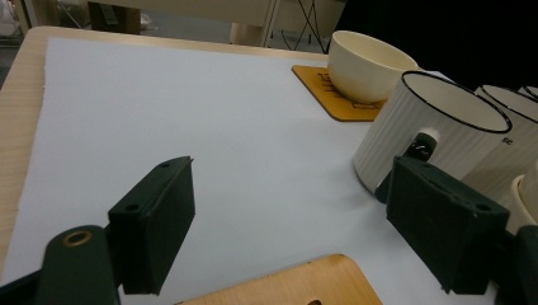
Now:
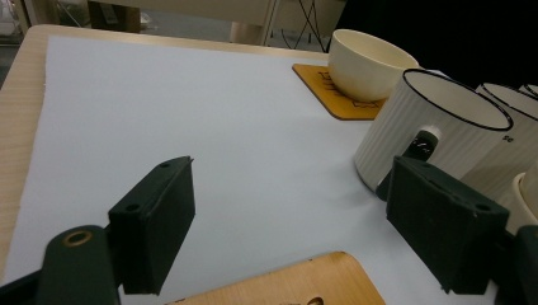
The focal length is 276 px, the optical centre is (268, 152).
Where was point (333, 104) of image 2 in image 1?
[332, 106]
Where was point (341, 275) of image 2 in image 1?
[340, 277]
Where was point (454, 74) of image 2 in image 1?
[455, 75]
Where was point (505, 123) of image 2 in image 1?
[504, 126]
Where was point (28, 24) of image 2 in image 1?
[28, 25]
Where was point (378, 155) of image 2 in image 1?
[377, 157]
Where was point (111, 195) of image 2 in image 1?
[109, 197]
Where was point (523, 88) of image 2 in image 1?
[522, 89]
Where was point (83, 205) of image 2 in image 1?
[81, 207]
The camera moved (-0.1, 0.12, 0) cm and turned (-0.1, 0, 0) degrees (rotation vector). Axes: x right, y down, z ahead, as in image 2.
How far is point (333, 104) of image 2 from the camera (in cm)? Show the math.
In image 1: (332, 106)
Lens distortion: small
With the camera's turn undone = (332, 106) rotated by (0.1, 0, 0) degrees = (332, 106)
Parallax in y = 106 - 104 = 2 px, too small to triangulate
Depth by eye ≈ 35.8 cm
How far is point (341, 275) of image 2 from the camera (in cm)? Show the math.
In image 1: (340, 277)
Lens distortion: small
With the camera's turn undone = (340, 277) rotated by (0.1, 0, 0) degrees = (340, 276)
Parallax in x = 340 - 341 = -1 px, too small to triangulate
Depth by eye ≈ 17.4 cm
